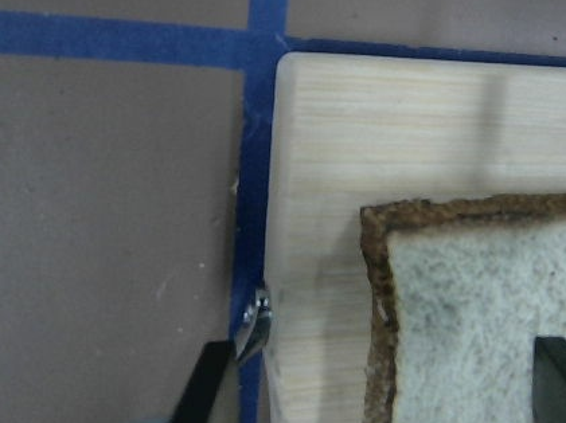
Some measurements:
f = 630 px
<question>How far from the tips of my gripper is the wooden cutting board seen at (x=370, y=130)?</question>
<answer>6.0 cm.</answer>
